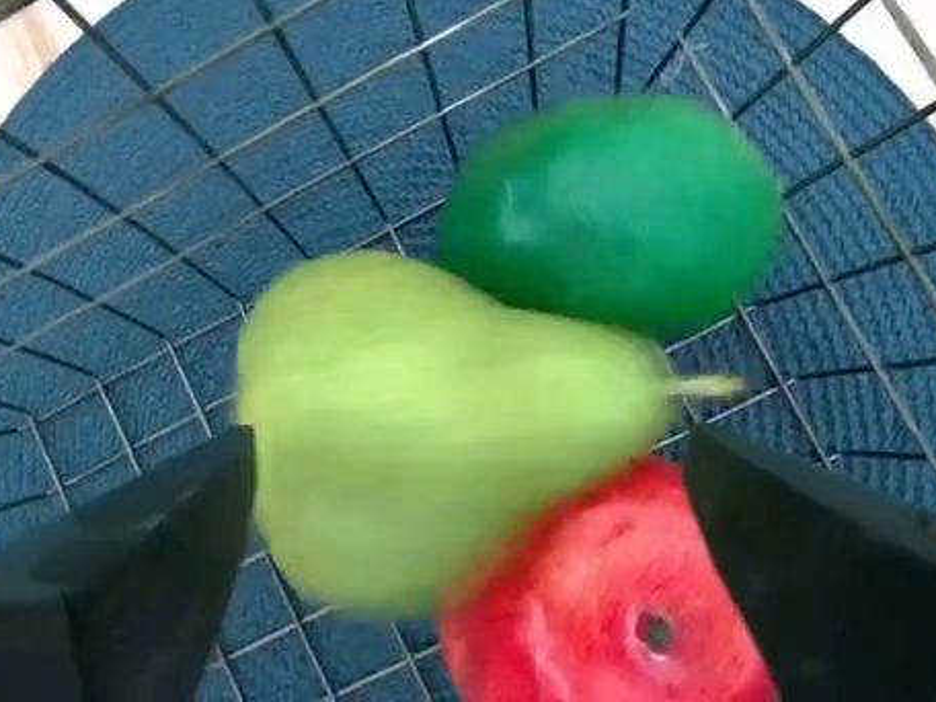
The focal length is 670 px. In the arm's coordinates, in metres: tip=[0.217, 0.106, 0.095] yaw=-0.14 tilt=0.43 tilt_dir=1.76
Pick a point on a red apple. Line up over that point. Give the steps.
Red apple: at (600, 620)
Where the gripper would land: (470, 446)
Offset right in the picture ≈ 0.024 m
Offset up in the picture ≈ -0.036 m
Picture right, in the arm's axes = (cos(yaw), sin(yaw)) = (cos(-0.14), sin(-0.14)) = (0.990, -0.140)
Picture up, in the arm's axes = (-sin(yaw), cos(yaw)) = (0.140, 0.990)
Move = offset right · picture right + offset up · picture up = 0.024 · (0.990, -0.140) + (-0.036) · (0.140, 0.990) = (0.019, -0.039) m
Target = tip + move = (0.217, 0.106) + (0.019, -0.039) = (0.236, 0.067) m
Distance to move = √(0.019² + (-0.039)²) = 0.043 m
Lined up already (within 0.02 m)? 0.043 ≥ 0.02, so no
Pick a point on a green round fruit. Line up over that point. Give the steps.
Green round fruit: at (610, 226)
Where the gripper would land: (470, 446)
Offset right in the picture ≈ 0.028 m
Offset up in the picture ≈ 0.043 m
Picture right, in the arm's axes = (cos(yaw), sin(yaw)) = (cos(-0.14), sin(-0.14)) = (0.990, -0.140)
Picture up, in the arm's axes = (-sin(yaw), cos(yaw)) = (0.140, 0.990)
Move = offset right · picture right + offset up · picture up = 0.028 · (0.990, -0.140) + 0.043 · (0.140, 0.990) = (0.034, 0.039) m
Target = tip + move = (0.217, 0.106) + (0.034, 0.039) = (0.251, 0.145) m
Distance to move = √(0.034² + 0.039²) = 0.052 m
Lined up already (within 0.02 m)? 0.052 ≥ 0.02, so no
